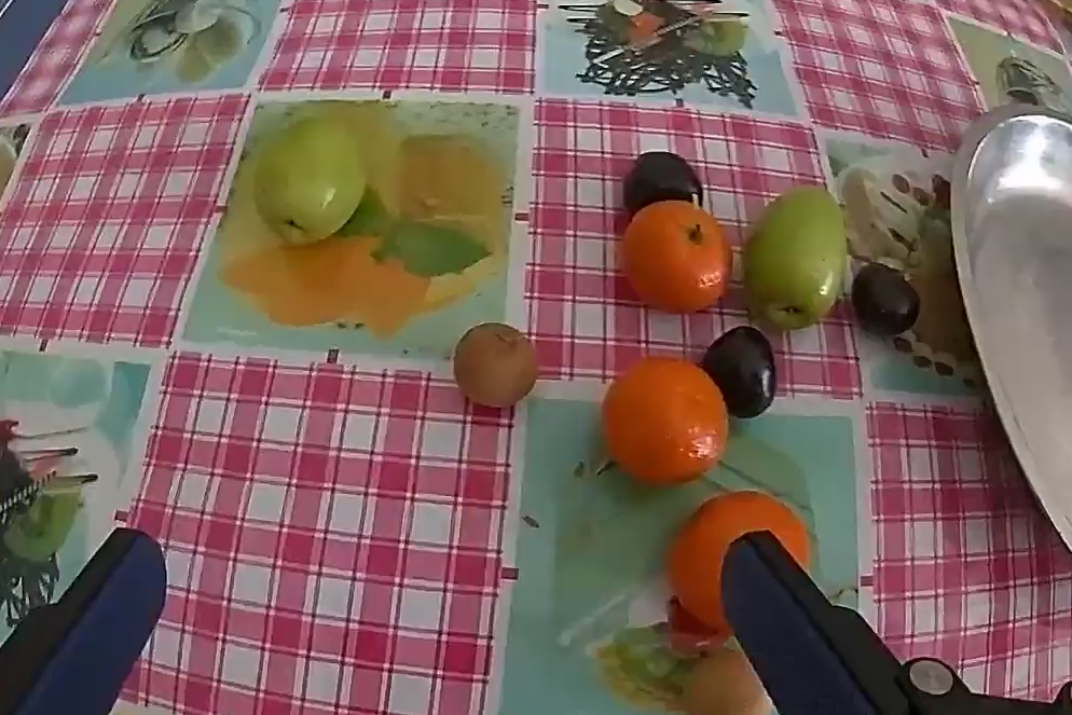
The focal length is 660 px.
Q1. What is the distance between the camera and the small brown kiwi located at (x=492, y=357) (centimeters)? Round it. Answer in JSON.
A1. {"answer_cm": 19}

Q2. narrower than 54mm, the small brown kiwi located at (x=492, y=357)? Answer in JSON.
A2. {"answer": true}

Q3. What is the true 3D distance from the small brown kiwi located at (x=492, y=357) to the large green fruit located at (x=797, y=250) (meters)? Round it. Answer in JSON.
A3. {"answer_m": 0.10}

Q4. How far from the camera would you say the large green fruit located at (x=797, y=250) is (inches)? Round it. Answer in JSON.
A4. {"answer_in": 7}

